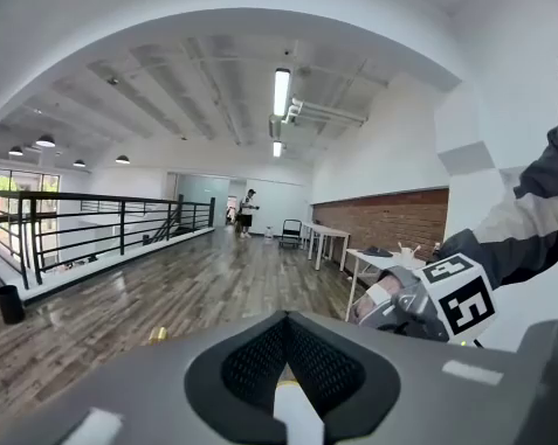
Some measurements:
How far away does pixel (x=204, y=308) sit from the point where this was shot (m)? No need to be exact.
I'd estimate 1.57 meters.

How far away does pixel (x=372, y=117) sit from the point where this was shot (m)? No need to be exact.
I'd estimate 2.41 meters.

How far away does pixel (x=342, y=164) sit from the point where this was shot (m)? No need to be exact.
I'd estimate 3.61 meters.

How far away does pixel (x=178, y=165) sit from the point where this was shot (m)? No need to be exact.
I'd estimate 5.30 meters.

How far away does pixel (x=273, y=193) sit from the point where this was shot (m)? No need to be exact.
I'd estimate 5.75 meters.

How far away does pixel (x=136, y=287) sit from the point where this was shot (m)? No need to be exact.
I'd estimate 1.62 meters.

